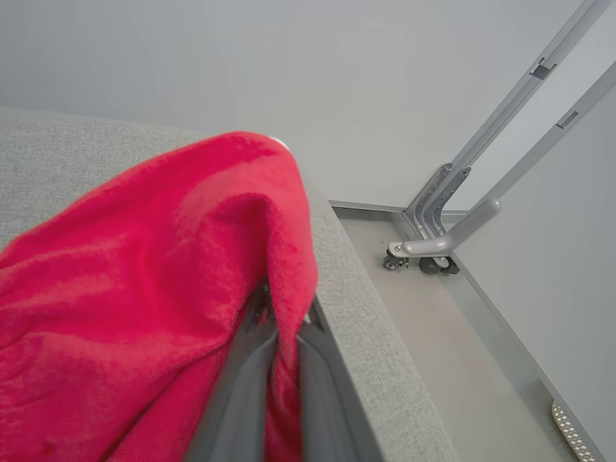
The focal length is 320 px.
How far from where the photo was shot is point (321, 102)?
1.952 feet

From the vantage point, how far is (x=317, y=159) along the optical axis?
68.8 centimetres

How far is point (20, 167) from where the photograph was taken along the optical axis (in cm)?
17.8

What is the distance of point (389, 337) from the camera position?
20.6 centimetres

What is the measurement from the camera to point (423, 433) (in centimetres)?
16.8

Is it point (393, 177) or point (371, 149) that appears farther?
point (393, 177)

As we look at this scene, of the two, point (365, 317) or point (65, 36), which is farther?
point (65, 36)

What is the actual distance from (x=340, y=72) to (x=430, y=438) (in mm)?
549

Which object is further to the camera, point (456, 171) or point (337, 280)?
point (456, 171)

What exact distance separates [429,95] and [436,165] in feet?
0.630

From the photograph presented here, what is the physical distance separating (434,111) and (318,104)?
0.239 meters

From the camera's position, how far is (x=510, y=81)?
0.659 meters

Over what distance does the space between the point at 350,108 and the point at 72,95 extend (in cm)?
46.5

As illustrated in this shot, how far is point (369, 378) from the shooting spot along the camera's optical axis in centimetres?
17.9

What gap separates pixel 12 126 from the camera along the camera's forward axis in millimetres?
203

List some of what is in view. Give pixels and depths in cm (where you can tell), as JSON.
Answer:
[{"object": "plain wall", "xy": [190, 63], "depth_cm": 49.1}, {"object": "red cloth", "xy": [113, 289]}, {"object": "pale floor", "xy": [447, 340]}]

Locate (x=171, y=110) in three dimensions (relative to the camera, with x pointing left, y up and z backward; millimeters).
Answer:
(232, 203, -532)

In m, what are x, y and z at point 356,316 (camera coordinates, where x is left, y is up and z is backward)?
(-0.031, -0.056, -0.207)
